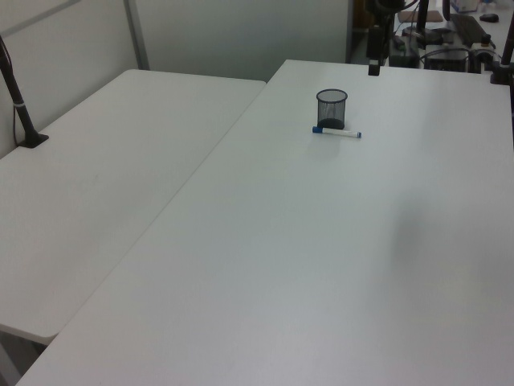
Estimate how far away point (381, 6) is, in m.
0.898
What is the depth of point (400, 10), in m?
0.908
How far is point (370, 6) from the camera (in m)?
0.910
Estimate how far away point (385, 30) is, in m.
0.927
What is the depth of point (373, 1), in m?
0.902
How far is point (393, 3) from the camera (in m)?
0.894
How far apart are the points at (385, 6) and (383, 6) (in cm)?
0.4
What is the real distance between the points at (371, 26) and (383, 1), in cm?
4.9
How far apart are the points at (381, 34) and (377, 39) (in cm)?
1.2
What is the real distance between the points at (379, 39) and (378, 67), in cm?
6.8
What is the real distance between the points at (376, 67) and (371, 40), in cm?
6.0
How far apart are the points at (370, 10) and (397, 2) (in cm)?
5.0
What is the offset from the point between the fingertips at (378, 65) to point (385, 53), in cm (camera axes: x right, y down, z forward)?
2.1, -3.1, 2.3
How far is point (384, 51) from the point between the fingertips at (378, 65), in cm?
4.5
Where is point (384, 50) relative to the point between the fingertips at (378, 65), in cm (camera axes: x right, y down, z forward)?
1.7, -3.7, 2.1
